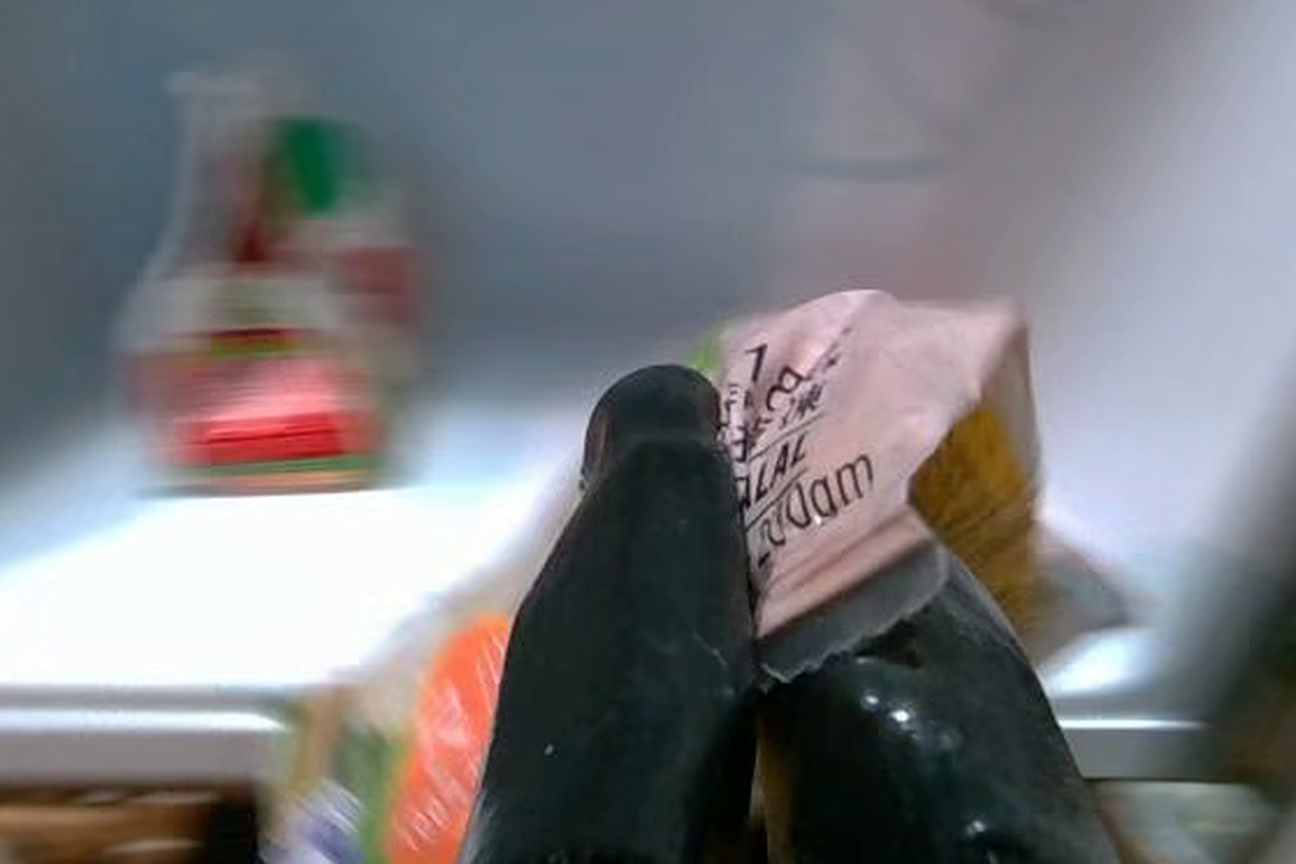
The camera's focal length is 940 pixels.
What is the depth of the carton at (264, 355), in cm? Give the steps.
Physical size ≈ 11.5 cm
Edge pixels: (233, 495), (319, 117)
Size in the image = √((319 - 233)² + (495 - 117)²) = 388 px
Distance from the camera = focal length × physical size / size in the image = 940 × 11.5 / 388 = 27.9 cm
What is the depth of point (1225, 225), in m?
0.238
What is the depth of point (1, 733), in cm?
22.4
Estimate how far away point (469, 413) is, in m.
0.318
